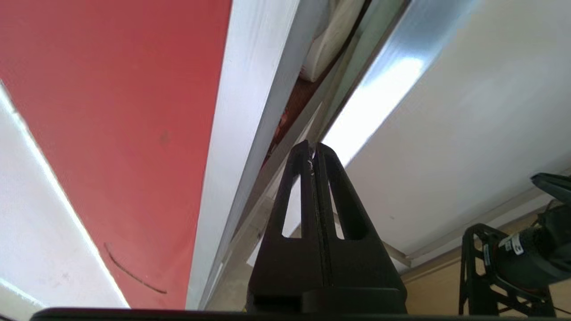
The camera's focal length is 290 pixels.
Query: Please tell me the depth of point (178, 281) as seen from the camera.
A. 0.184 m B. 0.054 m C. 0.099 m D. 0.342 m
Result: D
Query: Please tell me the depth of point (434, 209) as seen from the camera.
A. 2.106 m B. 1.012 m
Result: B
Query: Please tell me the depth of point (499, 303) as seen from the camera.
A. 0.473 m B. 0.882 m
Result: A
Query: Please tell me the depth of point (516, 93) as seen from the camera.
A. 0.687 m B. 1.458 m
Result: A
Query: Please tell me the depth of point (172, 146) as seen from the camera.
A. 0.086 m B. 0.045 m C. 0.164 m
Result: C
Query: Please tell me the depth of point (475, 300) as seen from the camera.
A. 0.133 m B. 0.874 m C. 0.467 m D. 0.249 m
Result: C
